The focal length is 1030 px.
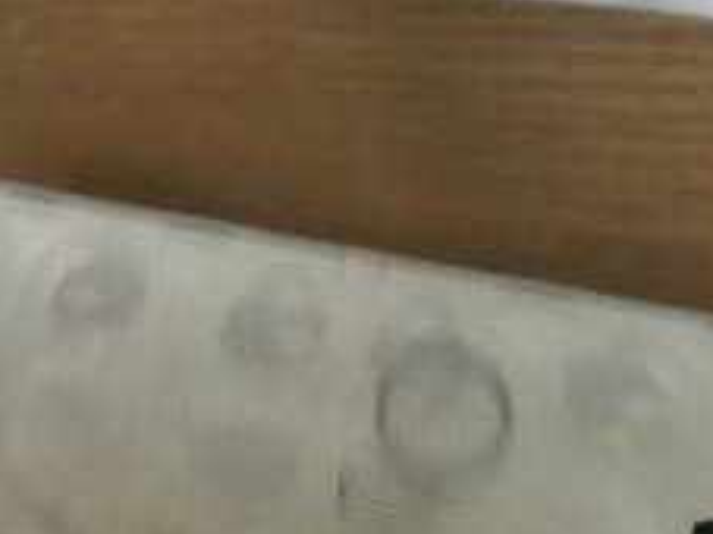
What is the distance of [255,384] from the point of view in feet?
0.57

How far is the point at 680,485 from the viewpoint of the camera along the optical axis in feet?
0.56

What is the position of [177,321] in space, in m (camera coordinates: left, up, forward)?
(0.031, -0.010, 0.176)

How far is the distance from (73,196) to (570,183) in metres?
0.14

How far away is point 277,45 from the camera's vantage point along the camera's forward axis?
318mm

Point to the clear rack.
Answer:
(230,463)

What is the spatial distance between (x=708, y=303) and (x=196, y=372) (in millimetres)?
163

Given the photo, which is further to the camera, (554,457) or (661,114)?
(661,114)

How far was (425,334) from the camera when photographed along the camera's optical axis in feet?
0.58

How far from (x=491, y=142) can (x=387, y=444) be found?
0.500 feet

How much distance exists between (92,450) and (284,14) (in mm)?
190

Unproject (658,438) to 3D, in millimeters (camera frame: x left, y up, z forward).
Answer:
(-47, -27, 173)

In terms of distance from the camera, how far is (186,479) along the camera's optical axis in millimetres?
172

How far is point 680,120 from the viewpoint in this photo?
31.1 centimetres

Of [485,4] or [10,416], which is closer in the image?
[10,416]

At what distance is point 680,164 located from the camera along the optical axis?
30.4cm

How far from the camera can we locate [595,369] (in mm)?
177

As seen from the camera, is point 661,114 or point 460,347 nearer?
point 460,347
